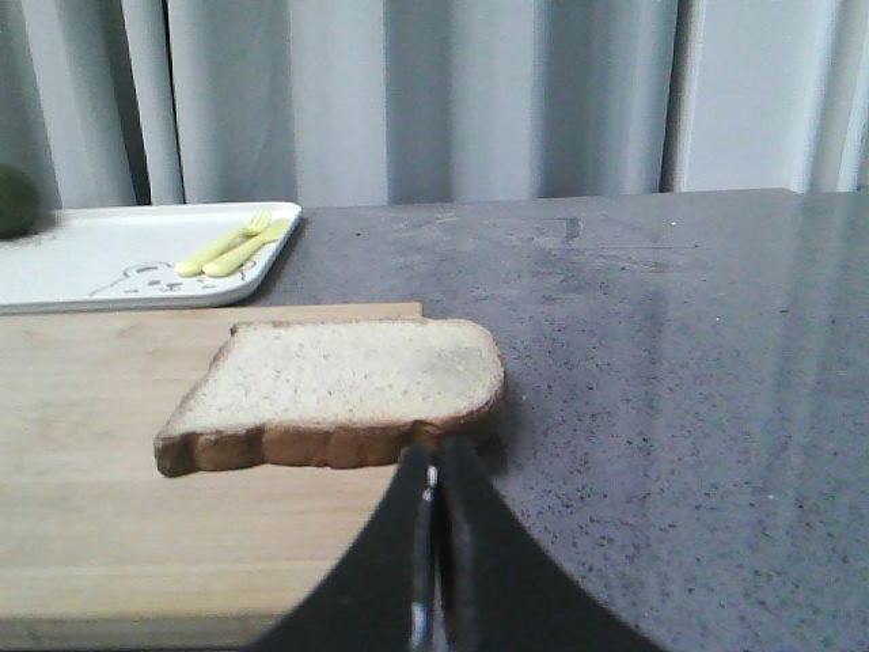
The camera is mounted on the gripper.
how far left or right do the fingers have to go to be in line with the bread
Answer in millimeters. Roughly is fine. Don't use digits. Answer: Left: forty-four millimetres
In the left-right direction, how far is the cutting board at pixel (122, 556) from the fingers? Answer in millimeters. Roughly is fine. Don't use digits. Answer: Left: one hundred six millimetres
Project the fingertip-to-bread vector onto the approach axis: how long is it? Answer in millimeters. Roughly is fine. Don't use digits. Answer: One hundred fifty-six millimetres
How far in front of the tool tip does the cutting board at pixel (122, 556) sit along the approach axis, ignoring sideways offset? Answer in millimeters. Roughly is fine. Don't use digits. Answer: Eighty-four millimetres
